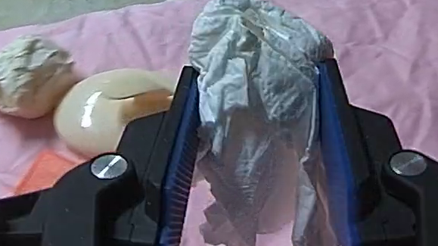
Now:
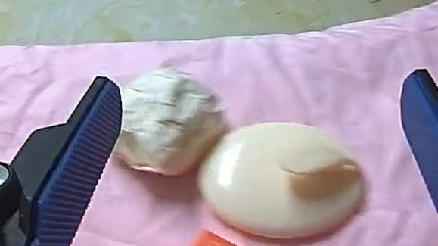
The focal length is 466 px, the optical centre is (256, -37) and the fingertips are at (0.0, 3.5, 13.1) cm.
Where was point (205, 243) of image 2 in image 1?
[42, 157]
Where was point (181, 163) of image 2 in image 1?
[37, 106]
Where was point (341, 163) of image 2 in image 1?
[157, 91]
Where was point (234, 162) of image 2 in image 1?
[78, 101]
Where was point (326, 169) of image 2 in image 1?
[142, 95]
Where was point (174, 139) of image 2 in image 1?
[25, 83]
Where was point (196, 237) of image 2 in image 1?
[38, 156]
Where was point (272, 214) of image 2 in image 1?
[109, 140]
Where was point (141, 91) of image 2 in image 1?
[6, 51]
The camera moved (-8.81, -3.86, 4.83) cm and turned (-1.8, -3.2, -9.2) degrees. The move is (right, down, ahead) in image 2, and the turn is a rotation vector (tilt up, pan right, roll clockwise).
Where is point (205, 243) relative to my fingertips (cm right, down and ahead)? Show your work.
Match in image 1: (42, 157)
Lens distortion: too large to triangulate
Estimated depth ≈ 16.1 cm
Right of the camera ≈ -2.1 cm
Down from the camera ≈ 11.1 cm
From the fingertips = (right, down, depth) − fingertips = (-2.1, 11.1, 16.1) − (0.0, 3.5, 13.1) = (-2.1, 7.6, 3.0) cm
Is that point where the fingertips would close? no
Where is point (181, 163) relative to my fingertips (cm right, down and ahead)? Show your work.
Match in image 1: (37, 106)
Lens distortion: too large to triangulate
Estimated depth ≈ 19.5 cm
Right of the camera ≈ -3.4 cm
Down from the camera ≈ 9.0 cm
From the fingertips = (right, down, depth) − fingertips = (-3.4, 9.0, 19.5) − (0.0, 3.5, 13.1) = (-3.4, 5.5, 6.4) cm
Is that point where the fingertips would close? no
